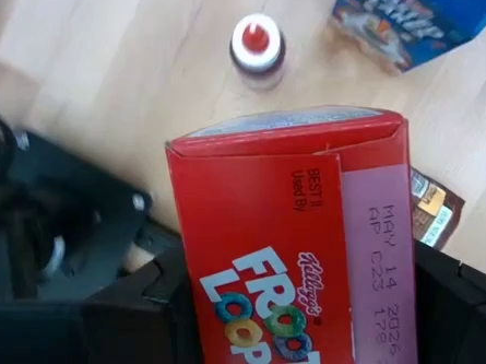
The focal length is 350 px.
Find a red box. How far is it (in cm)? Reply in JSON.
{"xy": [273, 168], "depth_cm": 6.4}
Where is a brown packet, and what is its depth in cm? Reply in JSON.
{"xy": [438, 204], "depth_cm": 27.8}
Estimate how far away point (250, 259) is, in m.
0.067
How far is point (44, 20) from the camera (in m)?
0.294
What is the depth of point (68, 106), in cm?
30.1
